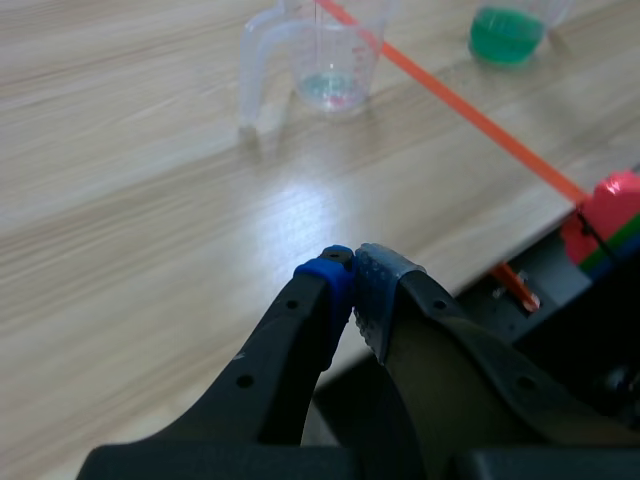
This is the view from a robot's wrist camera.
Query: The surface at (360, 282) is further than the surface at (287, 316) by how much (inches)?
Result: Looks like 1.4 inches.
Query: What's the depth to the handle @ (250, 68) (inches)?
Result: That's 12.2 inches.
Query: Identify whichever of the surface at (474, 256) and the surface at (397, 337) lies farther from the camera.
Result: The surface at (474, 256) sits farther back.
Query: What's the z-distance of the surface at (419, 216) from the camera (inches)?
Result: The depth is 11.9 inches.
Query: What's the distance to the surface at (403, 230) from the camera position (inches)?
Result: Roughly 11.6 inches from the viewpoint.
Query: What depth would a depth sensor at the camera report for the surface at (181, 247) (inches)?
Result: Close to 10.9 inches.
